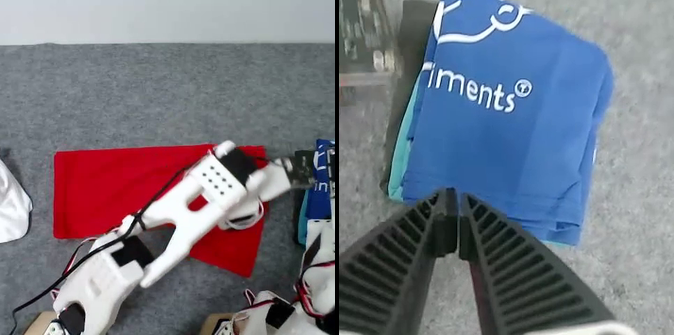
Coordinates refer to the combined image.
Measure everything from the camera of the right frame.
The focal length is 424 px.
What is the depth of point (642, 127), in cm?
43.0
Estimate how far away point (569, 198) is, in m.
0.306
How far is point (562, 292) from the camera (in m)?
0.090
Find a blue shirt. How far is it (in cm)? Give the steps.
Location: (506, 123)
Edge pixels: (414, 83), (596, 134)
Size in pixels = √((596 - 414)² + (134 - 83)²) = 189 px
Real size ≈ 14.0 cm
Depth = focal length · real size / size in pixels = 424 · 14.0 / 189 = 31.4 cm
